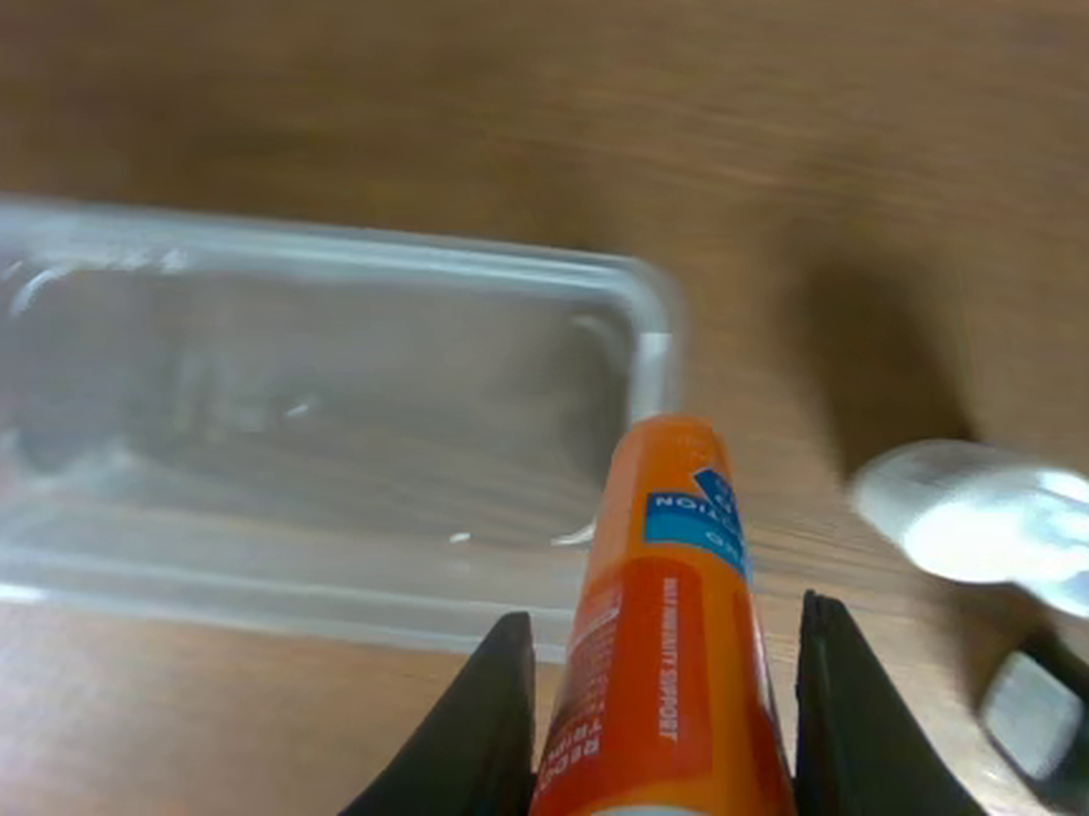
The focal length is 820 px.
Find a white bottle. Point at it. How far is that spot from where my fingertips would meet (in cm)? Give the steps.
Where the fingertips would meet: pixel (622, 660), depth ≈ 9.5 cm
White bottle: pixel (994, 516), depth ≈ 25.3 cm
Ahead = object depth − fingertip depth = 25.3 − 9.5 = 15.8 cm
Right of the fingertips ≈ 11.5 cm
Down from the fingertips ≈ 1.4 cm
Distance = √(ahead² + right² + down²) = √(15.8² + 11.5² + 1.4²) = 19.6 cm
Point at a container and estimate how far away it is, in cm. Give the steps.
Location: (264, 425)
Edges: (219, 620), (256, 222)
Span in pixels = √((256 − 219)² + (620 − 222)²) = 400 px
True span ≈ 18.2 cm
Distance from the camera = focal length × true span ÷ span in pixels = 820 × 18.2 ÷ 400 = 37.3 cm
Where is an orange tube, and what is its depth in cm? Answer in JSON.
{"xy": [663, 736], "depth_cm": 7.8}
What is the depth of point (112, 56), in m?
0.376
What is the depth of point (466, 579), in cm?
36.8
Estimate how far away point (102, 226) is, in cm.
37.5
